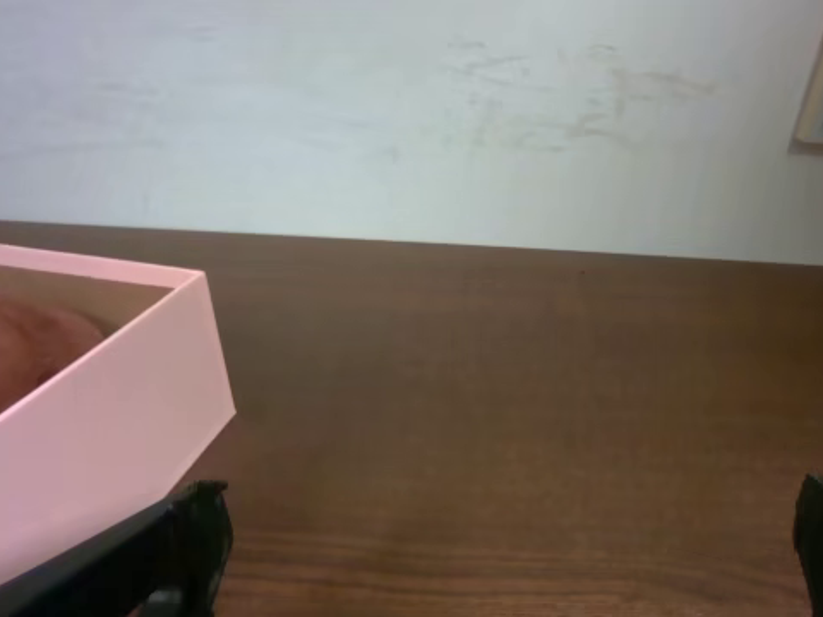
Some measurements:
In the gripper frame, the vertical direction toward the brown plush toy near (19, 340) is down.
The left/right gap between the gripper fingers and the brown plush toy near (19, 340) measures 25.5 centimetres to the left.
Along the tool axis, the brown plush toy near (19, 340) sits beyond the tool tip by 18.5 centimetres.
